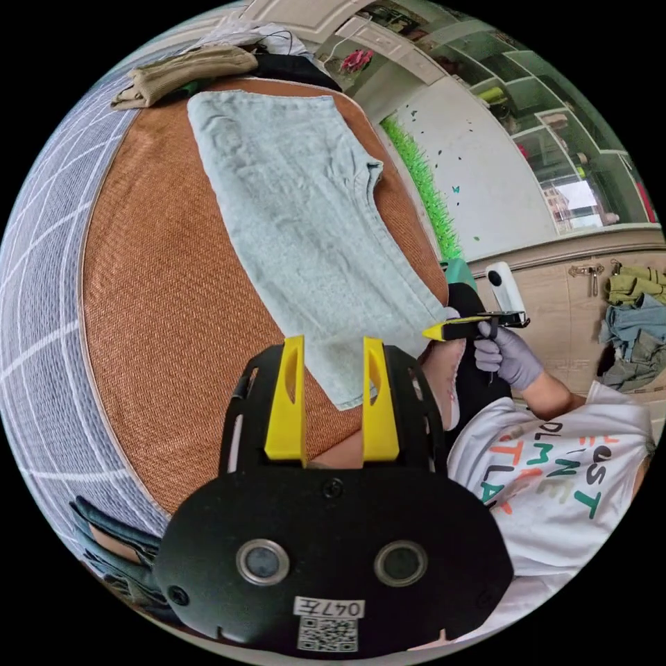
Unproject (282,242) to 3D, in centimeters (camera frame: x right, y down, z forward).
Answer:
(-9.6, -17.7, 32.7)

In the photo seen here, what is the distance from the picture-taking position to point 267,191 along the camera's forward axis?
0.328 metres

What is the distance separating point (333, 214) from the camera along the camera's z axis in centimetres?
40.3

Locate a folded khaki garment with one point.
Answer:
(186,69)

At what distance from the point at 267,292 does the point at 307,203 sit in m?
0.244

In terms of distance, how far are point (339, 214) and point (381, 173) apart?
0.915 feet

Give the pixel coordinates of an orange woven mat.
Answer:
(160,291)

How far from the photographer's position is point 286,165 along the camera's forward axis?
0.351 metres

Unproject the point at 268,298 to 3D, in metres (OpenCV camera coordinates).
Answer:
(-0.108, -0.065, 0.303)

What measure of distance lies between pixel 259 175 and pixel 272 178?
30 millimetres

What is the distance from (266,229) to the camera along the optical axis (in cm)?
31.9

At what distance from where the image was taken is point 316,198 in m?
0.388

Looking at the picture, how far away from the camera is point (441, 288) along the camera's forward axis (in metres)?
0.570

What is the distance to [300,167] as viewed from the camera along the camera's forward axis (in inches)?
14.56

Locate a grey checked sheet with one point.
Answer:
(43, 277)

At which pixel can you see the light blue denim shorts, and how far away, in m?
[299, 215], 0.363 m

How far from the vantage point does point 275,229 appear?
327mm
